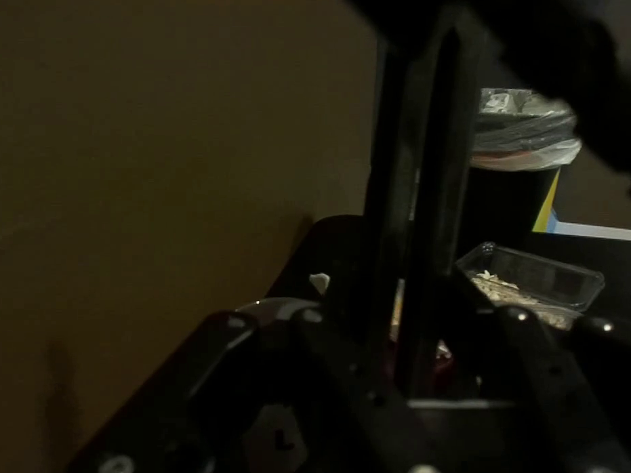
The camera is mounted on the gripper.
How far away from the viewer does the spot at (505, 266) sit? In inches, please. Close to 32.3 inches.
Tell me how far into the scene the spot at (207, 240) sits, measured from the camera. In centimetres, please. The spot at (207, 240) sits about 56.1 centimetres away.
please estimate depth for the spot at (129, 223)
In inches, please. Approximately 16.2 inches.
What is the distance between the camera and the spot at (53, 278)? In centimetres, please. Its depth is about 34.0 centimetres.
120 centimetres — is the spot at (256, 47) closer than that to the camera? yes
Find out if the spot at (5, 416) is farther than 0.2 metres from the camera yes
